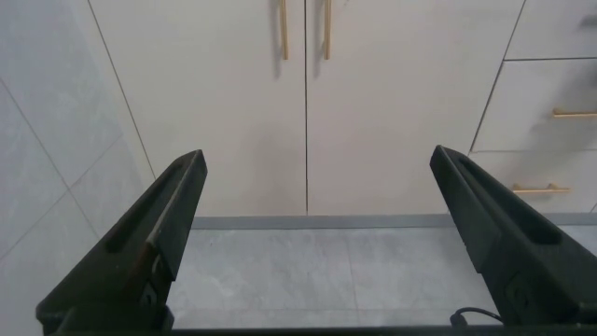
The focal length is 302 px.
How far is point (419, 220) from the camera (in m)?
0.921
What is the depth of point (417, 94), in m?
0.620
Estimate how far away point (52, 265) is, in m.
0.488
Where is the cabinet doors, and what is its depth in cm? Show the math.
Location: (374, 102)
Opposite edges: (307, 107), (484, 107)
Size in the image = 484 - 307 = 177 px
Actual size ~ 37.8 cm
Distance = focal length * actual size / size in the image = 302 * 37.8 / 177 = 64.5 cm
